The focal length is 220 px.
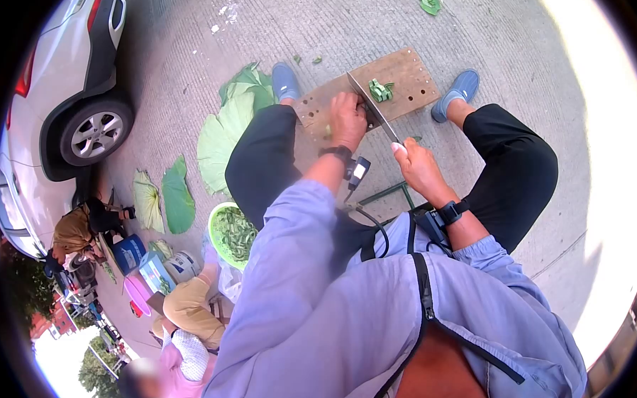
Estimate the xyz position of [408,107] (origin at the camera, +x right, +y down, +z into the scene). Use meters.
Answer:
(0.216, -0.225, 0.467)

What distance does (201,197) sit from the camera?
988 mm

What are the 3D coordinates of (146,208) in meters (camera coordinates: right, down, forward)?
(-1.123, 0.054, 1.098)

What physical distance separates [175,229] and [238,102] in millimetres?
851

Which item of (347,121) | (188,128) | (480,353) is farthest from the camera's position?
(188,128)

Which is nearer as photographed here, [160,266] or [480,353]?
[480,353]

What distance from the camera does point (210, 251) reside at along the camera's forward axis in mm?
1026

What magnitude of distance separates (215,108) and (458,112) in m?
0.943

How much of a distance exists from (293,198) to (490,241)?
1.183 ft

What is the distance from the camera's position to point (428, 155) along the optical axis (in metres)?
0.378

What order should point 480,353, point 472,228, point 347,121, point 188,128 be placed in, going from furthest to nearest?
point 188,128 > point 347,121 > point 472,228 > point 480,353

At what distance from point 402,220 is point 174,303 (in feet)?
3.138

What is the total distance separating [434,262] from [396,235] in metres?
0.189

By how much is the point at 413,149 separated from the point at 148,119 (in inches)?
54.69

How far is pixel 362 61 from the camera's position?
65.4cm

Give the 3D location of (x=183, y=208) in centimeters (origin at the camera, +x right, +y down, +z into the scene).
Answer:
(-74.7, 4.9, 104.3)

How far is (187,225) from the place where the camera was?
1.082 meters

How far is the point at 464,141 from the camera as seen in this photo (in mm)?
641

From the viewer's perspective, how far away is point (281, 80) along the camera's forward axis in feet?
2.250

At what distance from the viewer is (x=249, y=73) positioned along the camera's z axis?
2.467 feet

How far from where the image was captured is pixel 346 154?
42.2 cm

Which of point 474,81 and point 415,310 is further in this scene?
point 474,81

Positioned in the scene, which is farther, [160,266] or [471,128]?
[160,266]
